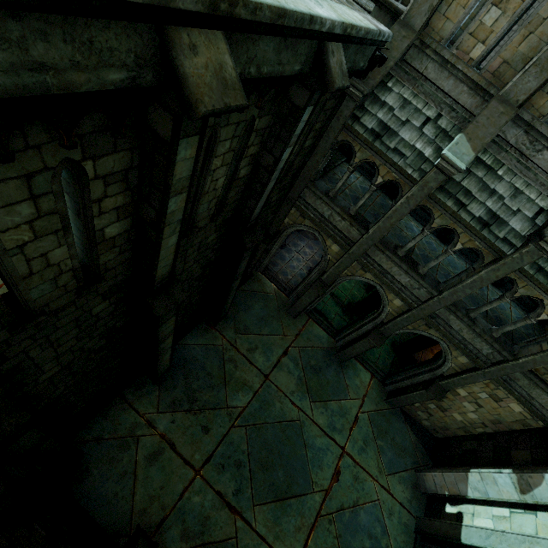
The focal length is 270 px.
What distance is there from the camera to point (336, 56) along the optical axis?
4.71m

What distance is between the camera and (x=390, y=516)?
10.6 metres

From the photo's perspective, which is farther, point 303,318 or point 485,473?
point 303,318

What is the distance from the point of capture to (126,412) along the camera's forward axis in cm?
900

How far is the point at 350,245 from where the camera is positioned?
10.3m

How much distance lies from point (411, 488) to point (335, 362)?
578 cm

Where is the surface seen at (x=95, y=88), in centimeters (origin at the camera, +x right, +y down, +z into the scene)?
(-148, -154, 228)

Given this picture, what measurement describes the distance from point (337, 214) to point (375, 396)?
30.0ft

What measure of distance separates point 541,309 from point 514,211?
3188mm

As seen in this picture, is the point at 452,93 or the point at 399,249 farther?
the point at 399,249

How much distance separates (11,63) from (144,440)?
1001 centimetres

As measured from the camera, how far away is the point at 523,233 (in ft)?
24.8

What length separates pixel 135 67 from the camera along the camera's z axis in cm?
245

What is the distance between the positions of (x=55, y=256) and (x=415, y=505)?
49.6ft

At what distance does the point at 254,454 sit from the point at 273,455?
0.74m

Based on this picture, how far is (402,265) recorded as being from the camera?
9.56 meters

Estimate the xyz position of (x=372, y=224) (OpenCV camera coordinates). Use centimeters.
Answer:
(349, -175, 976)

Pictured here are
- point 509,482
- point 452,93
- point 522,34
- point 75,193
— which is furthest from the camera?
point 509,482

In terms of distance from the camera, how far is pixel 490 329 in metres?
9.46

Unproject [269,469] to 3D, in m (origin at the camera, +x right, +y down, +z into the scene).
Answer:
(-0.17, 6.99, 9.79)

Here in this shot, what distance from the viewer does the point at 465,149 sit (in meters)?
7.09

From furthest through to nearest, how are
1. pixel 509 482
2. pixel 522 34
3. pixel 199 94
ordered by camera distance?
1. pixel 509 482
2. pixel 522 34
3. pixel 199 94
